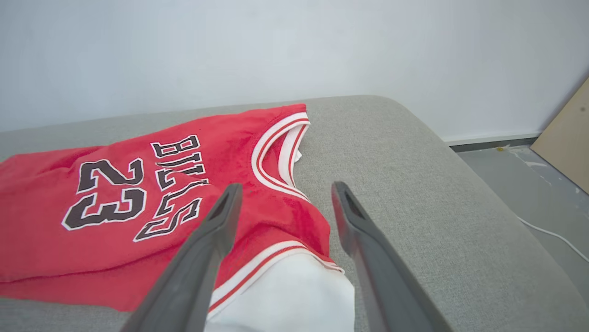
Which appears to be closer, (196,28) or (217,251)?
(217,251)

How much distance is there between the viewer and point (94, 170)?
255mm

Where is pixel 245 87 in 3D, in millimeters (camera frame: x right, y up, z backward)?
(-125, 241, -561)

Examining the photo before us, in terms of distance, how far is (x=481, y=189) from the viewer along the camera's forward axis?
28.9 centimetres

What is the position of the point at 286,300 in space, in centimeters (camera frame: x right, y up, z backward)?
(-0.6, -8.6, -16.5)

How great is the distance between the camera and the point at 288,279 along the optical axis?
170 millimetres

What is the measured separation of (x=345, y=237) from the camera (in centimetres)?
9.0

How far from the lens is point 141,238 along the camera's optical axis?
0.203 metres

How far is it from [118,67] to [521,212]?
1.147 m

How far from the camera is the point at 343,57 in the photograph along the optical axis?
0.547m

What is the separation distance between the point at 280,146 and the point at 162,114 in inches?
10.66

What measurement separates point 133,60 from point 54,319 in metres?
0.515

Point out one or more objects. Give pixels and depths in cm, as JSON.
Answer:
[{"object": "jersey", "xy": [137, 207], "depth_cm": 23.4}, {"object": "grey floor", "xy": [529, 193], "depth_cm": 70.4}]

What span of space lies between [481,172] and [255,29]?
852mm

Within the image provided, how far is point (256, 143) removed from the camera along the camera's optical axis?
10.90 inches

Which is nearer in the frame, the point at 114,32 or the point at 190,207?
the point at 190,207

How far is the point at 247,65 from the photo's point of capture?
0.526 metres

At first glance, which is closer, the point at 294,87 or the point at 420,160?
the point at 420,160
